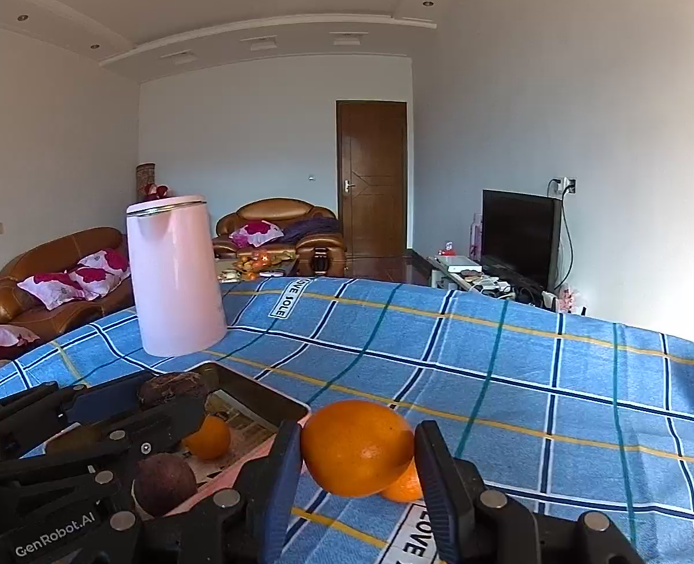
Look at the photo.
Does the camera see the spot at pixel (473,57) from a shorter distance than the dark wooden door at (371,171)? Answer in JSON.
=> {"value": true}
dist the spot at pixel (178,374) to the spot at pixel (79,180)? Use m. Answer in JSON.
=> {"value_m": 3.85}
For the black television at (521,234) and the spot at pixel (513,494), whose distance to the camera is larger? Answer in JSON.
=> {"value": "black television at (521,234)"}
